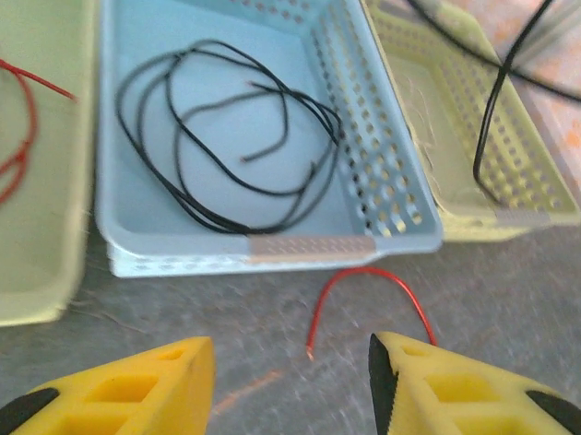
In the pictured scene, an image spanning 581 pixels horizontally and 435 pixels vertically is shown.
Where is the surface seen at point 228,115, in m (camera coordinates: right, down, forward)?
(-0.053, -0.087, 0.308)

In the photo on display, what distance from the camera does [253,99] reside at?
32.9 centimetres

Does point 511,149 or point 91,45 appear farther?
point 511,149

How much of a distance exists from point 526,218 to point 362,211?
0.13 meters

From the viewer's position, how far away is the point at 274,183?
0.982 feet

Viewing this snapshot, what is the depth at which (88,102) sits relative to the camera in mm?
166

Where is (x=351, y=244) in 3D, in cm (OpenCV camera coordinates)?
(3.4, 1.5, 20.2)

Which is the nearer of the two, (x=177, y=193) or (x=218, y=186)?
(x=177, y=193)

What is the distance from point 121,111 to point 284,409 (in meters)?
0.23

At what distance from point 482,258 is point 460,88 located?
225 mm

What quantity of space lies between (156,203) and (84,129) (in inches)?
3.57

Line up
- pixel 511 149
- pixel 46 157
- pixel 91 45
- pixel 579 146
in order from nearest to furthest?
pixel 91 45
pixel 46 157
pixel 511 149
pixel 579 146

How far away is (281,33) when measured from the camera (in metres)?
0.39

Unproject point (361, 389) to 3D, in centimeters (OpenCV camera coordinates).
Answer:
(5.1, 12.4, 26.0)

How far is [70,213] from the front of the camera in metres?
0.14

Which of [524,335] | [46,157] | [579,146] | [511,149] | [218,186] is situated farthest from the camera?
[579,146]

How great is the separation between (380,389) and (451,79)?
49.5cm

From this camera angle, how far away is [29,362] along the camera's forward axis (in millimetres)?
181

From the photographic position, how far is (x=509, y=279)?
0.40m

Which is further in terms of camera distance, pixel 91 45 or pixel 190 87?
pixel 190 87

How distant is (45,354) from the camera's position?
0.19 meters

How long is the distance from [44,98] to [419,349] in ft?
0.90

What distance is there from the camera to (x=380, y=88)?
296mm
